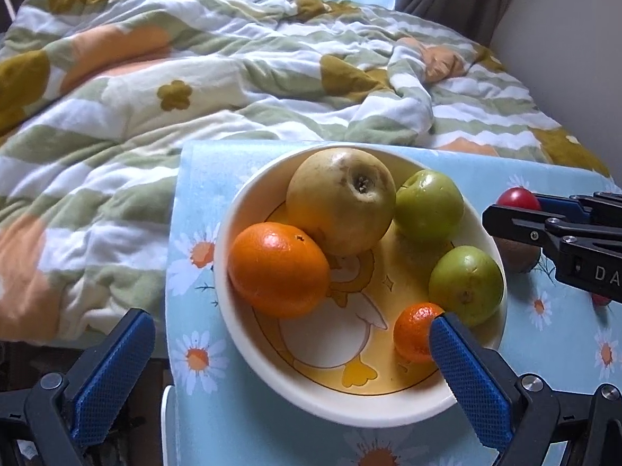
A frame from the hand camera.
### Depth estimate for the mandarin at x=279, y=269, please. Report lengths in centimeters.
around 16.0 cm

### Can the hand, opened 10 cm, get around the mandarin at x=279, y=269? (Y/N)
Y

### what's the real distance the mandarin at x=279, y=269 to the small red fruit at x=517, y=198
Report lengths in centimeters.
around 15.3 cm

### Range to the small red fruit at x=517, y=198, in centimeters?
around 17.0 cm

